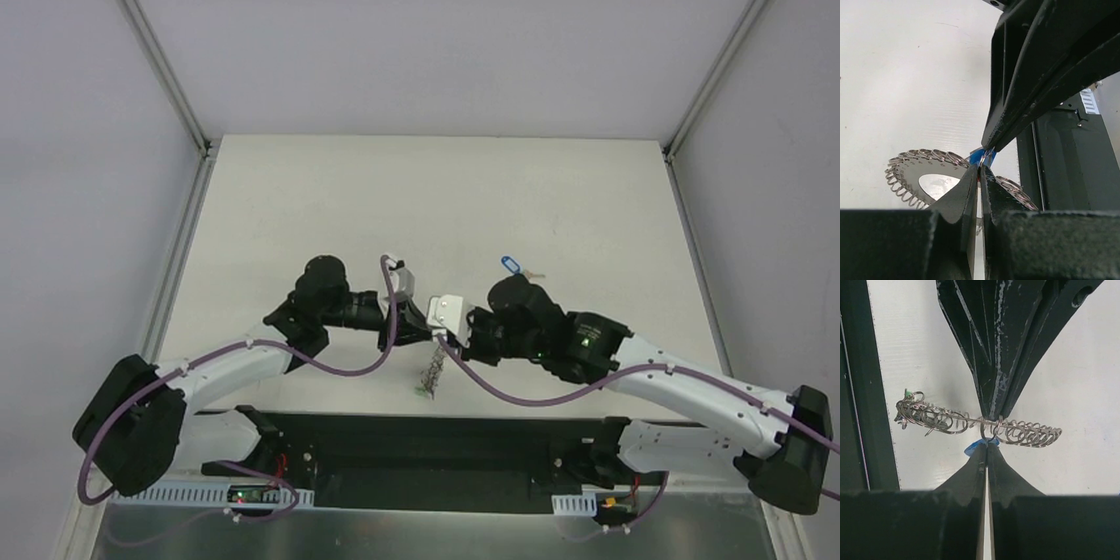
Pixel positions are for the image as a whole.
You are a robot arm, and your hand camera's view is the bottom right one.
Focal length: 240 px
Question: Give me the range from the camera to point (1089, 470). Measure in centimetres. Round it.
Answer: 35

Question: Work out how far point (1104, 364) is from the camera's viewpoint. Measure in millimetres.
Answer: 359

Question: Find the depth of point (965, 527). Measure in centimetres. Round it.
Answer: 5

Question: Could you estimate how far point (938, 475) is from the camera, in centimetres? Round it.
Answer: 30

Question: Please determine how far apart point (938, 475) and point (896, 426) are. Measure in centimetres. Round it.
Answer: 8

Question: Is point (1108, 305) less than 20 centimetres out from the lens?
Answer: No.

